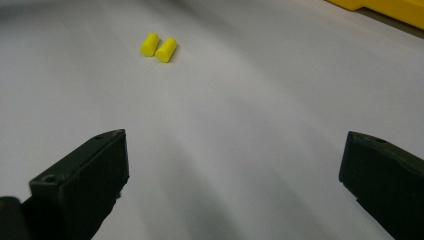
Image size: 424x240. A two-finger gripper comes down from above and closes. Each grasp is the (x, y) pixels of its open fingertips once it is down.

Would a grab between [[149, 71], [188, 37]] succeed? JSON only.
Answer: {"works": true}

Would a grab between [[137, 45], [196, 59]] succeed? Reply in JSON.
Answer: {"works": false, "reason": "blocked"}

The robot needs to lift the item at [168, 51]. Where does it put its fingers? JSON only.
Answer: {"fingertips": [[153, 68], [182, 38]]}

